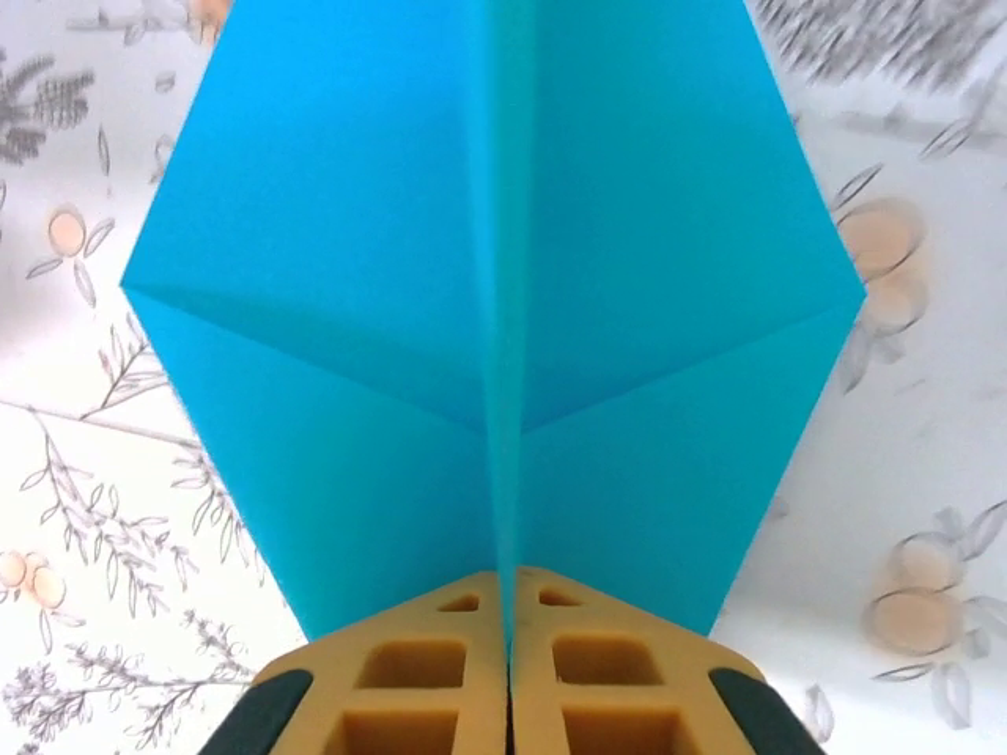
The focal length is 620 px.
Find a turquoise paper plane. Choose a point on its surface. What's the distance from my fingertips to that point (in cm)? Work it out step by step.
Where the fingertips would meet: pixel (509, 602), depth ≈ 9.4 cm
Turquoise paper plane: pixel (491, 283), depth ≈ 8.5 cm
Ahead = object depth - fingertip depth = 8.5 - 9.4 = -0.9 cm
Right of the fingertips ≈ -0.2 cm
Down from the fingertips ≈ -4.7 cm
Straight-line distance = sqrt(ahead^2 + right^2 + down^2) = sqrt((-0.9)^2 + (-0.2)^2 + (-4.7)^2) = 4.8 cm
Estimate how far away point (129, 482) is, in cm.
12.9
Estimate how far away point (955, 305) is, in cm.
9.5
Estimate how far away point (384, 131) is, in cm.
8.4
